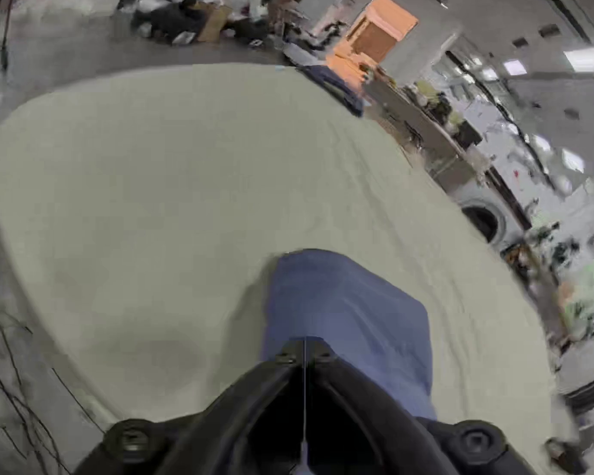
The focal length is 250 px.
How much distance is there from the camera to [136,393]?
0.477 feet

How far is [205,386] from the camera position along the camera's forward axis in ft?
0.586

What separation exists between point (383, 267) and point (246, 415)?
37.5 centimetres

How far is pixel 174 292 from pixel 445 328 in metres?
0.462

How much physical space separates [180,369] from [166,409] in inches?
1.53

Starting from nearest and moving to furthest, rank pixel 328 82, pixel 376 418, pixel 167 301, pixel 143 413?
pixel 376 418 < pixel 143 413 < pixel 167 301 < pixel 328 82

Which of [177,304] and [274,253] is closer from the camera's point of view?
[177,304]

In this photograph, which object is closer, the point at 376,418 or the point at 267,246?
the point at 376,418

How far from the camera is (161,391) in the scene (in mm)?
158

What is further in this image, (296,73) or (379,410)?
(296,73)

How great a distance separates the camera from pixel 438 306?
425 millimetres

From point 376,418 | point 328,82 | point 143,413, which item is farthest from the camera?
point 328,82

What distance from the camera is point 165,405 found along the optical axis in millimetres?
152

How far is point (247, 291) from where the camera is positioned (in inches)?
9.95

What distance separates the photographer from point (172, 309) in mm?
202

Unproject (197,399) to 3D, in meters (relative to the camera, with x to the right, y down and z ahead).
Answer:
(-0.085, 0.138, 0.168)

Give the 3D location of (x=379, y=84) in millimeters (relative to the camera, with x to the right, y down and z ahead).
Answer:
(521, -974, 1306)

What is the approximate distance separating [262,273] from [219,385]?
5.15 inches

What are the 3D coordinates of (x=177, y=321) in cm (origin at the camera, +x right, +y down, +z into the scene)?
(-10.9, 7.7, 19.8)

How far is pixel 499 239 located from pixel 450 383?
1.496 m

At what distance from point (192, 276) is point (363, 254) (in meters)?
0.265

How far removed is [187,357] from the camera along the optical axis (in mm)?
186

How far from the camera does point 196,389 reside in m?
0.173
